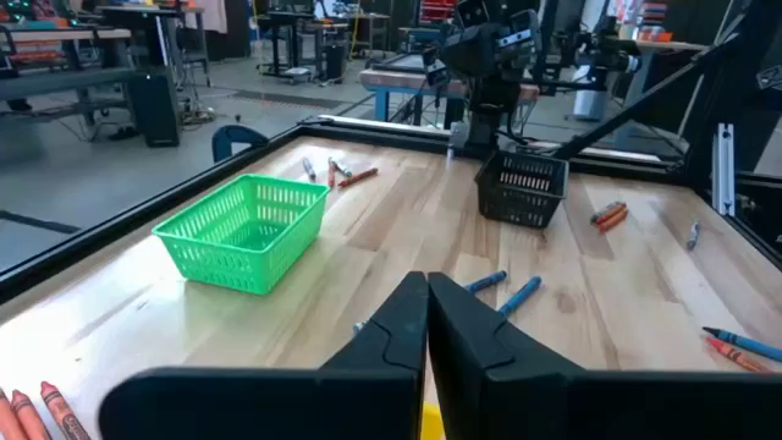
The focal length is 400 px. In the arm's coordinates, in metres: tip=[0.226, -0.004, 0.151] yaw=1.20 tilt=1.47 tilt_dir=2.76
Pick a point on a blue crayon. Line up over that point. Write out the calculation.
Blue crayon: at (526, 292)
Going straight down, the gripper lands: below the image
Gap right in the image ≈ 0.126 m
Gap up in the image ≈ 0.226 m
Image right, in the arm's axes = (cos(yaw), sin(yaw)) = (cos(1.20), sin(1.20)) = (0.362, 0.932)
Image up, in the arm's axes = (-sin(yaw), cos(yaw)) = (-0.932, 0.362)
Move = gap right · image right + gap up · image up = 0.126 · (0.362, 0.932) + 0.226 · (-0.932, 0.362) = (-0.165, 0.199) m
Target = tip + move = (0.226, -0.004) + (-0.165, 0.199) = (0.061, 0.195) m
Length of the move = √((-0.165)² + 0.199²) = 0.259 m
Lined up to begin with (within 0.02 m)? 0.259 ≥ 0.02, so no
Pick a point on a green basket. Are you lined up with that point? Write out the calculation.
Green basket: at (235, 251)
Going straight down, the gripper lands: below the image
Gap right in the image ≈ -0.136 m
Gap up in the image ≈ 0.194 m
Image right, in the arm's axes = (cos(yaw), sin(yaw)) = (cos(1.20), sin(1.20)) = (0.362, 0.932)
Image up, in the arm's axes = (-sin(yaw), cos(yaw)) = (-0.932, 0.362)
Move = gap right · image right + gap up · image up = -0.136 · (0.362, 0.932) + 0.194 · (-0.932, 0.362) = (-0.230, -0.057) m
Target = tip + move = (0.226, -0.004) + (-0.230, -0.057) = (-0.004, -0.061) m
Length of the move = √((-0.230)² + (-0.057)²) = 0.237 m
Lined up (within 0.02 m)? 0.237 ≥ 0.02, so no
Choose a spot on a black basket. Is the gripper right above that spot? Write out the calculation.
Black basket: at (511, 188)
Going straight down, the gripper lands: below the image
Gap right in the image ≈ 0.140 m
Gap up in the image ≈ 0.369 m
Image right, in the arm's axes = (cos(yaw), sin(yaw)) = (cos(1.20), sin(1.20)) = (0.362, 0.932)
Image up, in the arm's axes = (-sin(yaw), cos(yaw)) = (-0.932, 0.362)
Move = gap right · image right + gap up · image up = 0.140 · (0.362, 0.932) + 0.369 · (-0.932, 0.362) = (-0.293, 0.264) m
Target = tip + move = (0.226, -0.004) + (-0.293, 0.264) = (-0.067, 0.260) m
Length of the move = √((-0.293)² + 0.264²) = 0.394 m
Lined up (within 0.02 m)? 0.394 ≥ 0.02, so no
